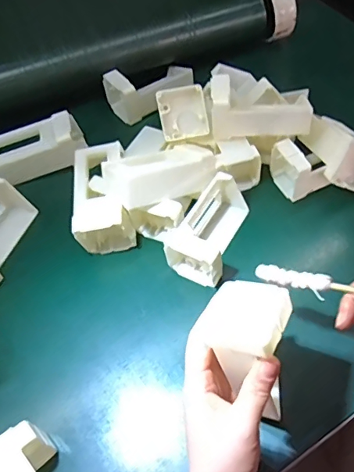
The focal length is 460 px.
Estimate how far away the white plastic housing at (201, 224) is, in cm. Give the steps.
Endpoints: (228, 174), (184, 278)
Actual size ~ 11.9 cm
Size in the image = sqrt((228 - 184)**2 + (278 - 174)**2) = 113 px
Depth = focal length * actual size / size in the image = 460 * 11.9 / 113 = 48.4 cm
